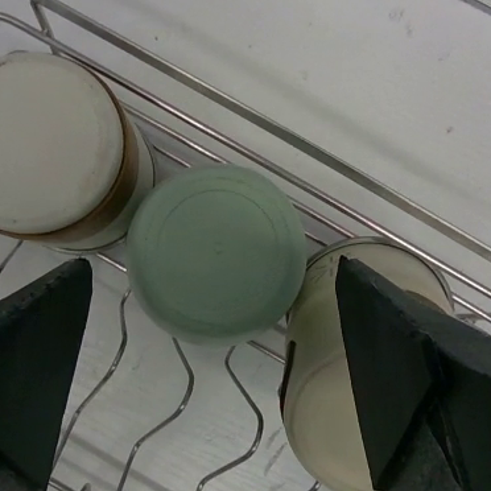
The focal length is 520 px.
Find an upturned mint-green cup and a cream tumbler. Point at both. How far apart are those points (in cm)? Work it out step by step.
Upturned mint-green cup: pixel (217, 251), depth ≈ 15.6 cm
Cream tumbler: pixel (322, 413), depth ≈ 16.7 cm
Gap in the image plane ≈ 6.4 cm
Depth gap = 16.7 - 15.6 = 1.1 cm
Straight-line distance = √(gap in the image plane² + depth gap²) = √(6.4² + 1.1²) = 6.5 cm
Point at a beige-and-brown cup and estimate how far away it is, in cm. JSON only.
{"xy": [33, 149], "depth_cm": 17.6}
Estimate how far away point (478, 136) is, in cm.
29.6
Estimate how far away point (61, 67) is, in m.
0.18
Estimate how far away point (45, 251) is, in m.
0.29
